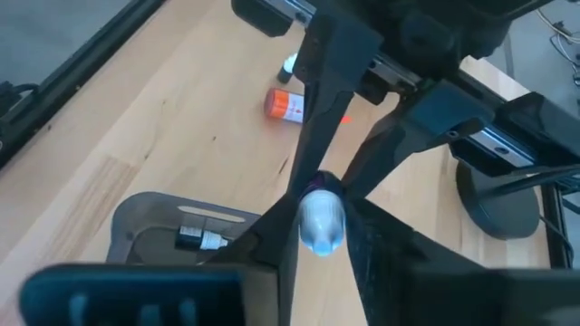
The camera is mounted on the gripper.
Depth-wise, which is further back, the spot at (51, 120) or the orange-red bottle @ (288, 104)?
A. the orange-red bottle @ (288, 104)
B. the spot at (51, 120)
A.

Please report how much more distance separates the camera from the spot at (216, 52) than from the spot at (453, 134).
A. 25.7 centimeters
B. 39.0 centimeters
A.

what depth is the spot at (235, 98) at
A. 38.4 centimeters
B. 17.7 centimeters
A.

